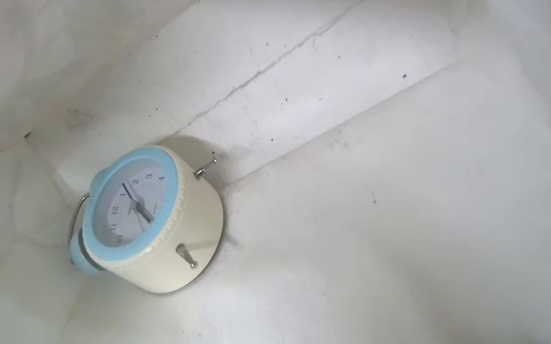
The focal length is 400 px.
depth at the alarm clock at (154, 218) (cm):
23.5
pixel (403, 41) depth (from camera) (cm):
26.5
depth at pixel (77, 138) (cm):
29.6
depth of pixel (356, 115) (cm):
27.4
pixel (54, 262) camera depth (cm):
26.8
pixel (132, 117) vs pixel (175, 256) nearer camera:
pixel (175, 256)
pixel (387, 45) depth estimate (cm):
26.6
